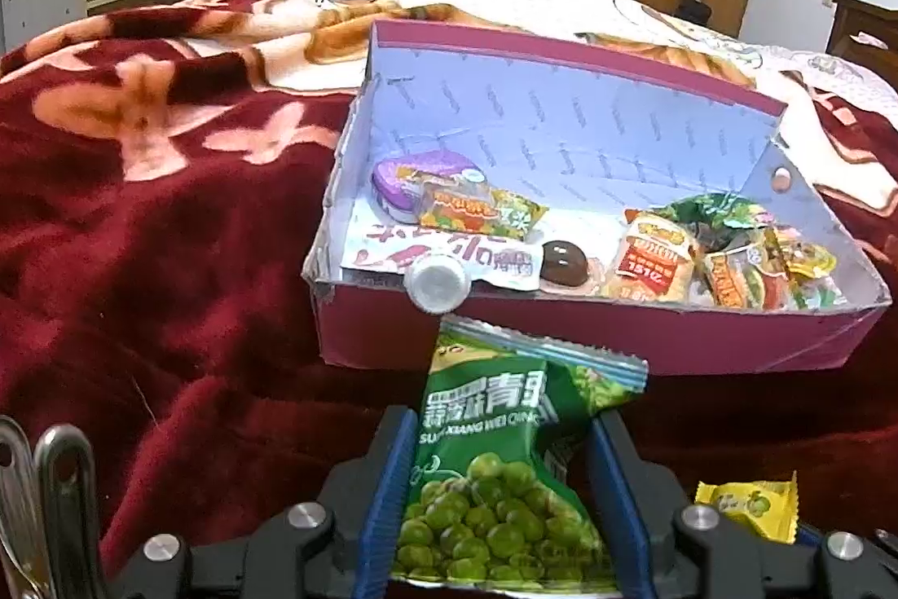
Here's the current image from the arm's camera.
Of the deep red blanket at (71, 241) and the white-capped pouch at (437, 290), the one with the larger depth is the deep red blanket.
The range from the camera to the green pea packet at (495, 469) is ten centimetres.
